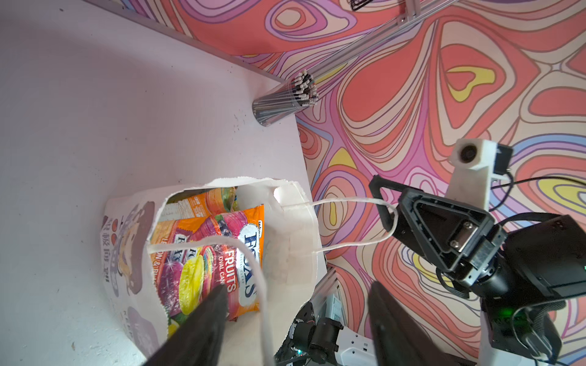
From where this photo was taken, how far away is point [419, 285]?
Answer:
67.5 centimetres.
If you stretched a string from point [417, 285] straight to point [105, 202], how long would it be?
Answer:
84.0 centimetres.
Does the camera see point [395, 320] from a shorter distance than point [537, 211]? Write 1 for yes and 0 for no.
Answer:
1
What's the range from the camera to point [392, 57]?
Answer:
65.7 centimetres.
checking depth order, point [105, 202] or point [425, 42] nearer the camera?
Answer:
Point [105, 202].
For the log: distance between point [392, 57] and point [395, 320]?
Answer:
76.9 centimetres.
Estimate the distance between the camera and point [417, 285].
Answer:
67.8 centimetres.
